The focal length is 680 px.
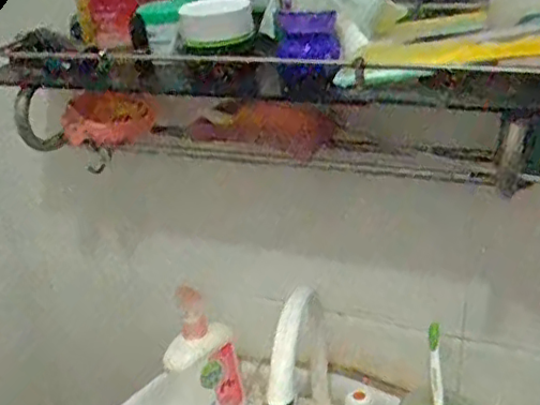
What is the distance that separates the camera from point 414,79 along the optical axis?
52.7 centimetres

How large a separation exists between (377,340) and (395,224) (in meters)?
0.20

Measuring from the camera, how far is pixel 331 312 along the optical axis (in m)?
0.83

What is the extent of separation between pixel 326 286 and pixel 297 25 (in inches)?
13.37

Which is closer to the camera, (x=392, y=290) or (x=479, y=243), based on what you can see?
(x=479, y=243)

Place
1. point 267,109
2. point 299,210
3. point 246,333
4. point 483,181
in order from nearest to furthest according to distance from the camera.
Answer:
point 483,181 → point 267,109 → point 299,210 → point 246,333

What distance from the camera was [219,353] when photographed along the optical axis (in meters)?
0.82

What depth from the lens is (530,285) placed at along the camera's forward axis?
2.283 feet

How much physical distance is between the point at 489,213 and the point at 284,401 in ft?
0.83

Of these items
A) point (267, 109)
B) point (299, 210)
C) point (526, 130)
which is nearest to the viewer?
point (526, 130)

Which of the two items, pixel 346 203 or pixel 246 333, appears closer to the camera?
pixel 346 203

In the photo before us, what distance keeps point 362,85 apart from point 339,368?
0.44 metres

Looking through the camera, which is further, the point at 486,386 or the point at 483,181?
the point at 486,386

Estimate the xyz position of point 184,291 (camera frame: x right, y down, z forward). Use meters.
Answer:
(-0.100, 0.105, 0.796)

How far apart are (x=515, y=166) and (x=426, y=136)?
0.07 m

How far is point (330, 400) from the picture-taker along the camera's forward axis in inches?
31.73

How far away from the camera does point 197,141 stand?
712mm

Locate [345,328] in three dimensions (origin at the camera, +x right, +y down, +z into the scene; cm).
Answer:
(9.4, 15.6, 83.6)

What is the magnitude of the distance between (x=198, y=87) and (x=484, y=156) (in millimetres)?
276

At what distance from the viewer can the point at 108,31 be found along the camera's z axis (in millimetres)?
710

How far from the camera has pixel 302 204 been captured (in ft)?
2.38

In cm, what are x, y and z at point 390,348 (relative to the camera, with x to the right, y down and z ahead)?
(14.7, 17.9, 82.5)

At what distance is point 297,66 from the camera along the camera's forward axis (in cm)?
58.3
